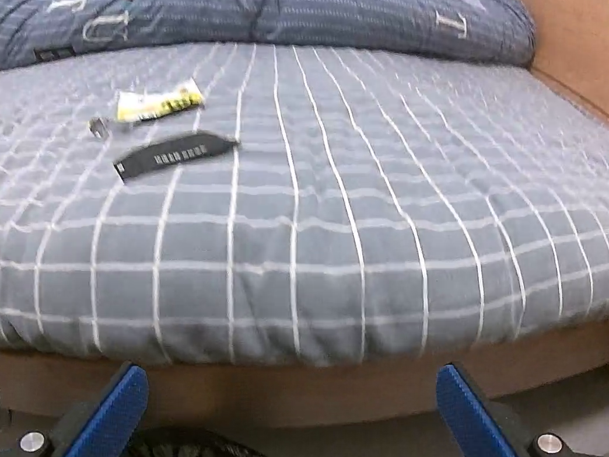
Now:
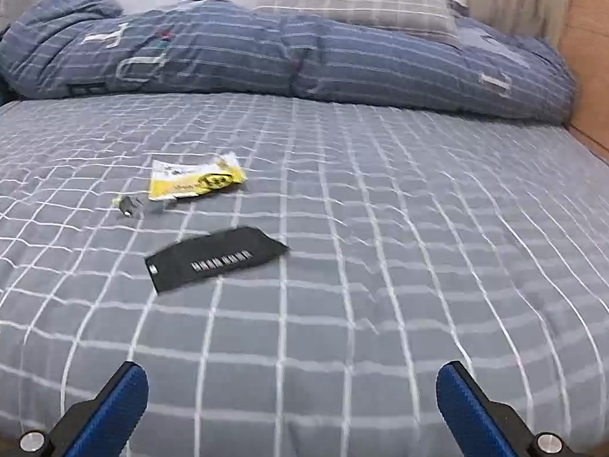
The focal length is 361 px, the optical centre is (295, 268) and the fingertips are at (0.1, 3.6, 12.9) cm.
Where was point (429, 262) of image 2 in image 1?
[374, 154]
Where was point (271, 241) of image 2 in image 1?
[226, 140]
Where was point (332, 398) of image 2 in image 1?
[279, 250]
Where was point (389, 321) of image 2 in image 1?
[333, 190]
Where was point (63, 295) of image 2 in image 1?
[40, 198]
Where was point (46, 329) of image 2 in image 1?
[23, 224]
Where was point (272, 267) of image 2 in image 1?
[226, 156]
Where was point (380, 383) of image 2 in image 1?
[324, 237]
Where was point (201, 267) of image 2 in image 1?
[162, 160]
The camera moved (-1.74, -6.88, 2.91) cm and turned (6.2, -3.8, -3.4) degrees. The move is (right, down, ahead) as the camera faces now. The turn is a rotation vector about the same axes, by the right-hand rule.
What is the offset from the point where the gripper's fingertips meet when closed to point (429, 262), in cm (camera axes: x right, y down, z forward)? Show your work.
In image 1: (374, 154)
Lens distortion: too large to triangulate
Estimated depth ≈ 33.0 cm
Right of the camera ≈ 12.9 cm
Down from the camera ≈ -0.6 cm
From the fingertips = (right, down, depth) - fingertips = (12.9, -0.6, 33.0) - (0.1, 3.6, 12.9) = (12.8, -4.2, 20.1) cm
Between the fingers? no
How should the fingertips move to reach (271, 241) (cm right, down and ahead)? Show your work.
In image 1: (226, 140)
Lens distortion: too large to triangulate
Estimated depth ≈ 32.7 cm
Right of the camera = (x - centre x) × depth / focal length = (271 - 295) × 32.7 / 361 = -2.2 cm
Down from the camera = (y - centre y) × depth / focal length = (241 - 268) × 32.7 / 361 = -2.4 cm
From the fingertips = (right, down, depth) - fingertips = (-2.2, -2.4, 32.7) - (0.1, 3.6, 12.9) = (-2.3, -6.0, 19.8) cm
Between the fingers? no
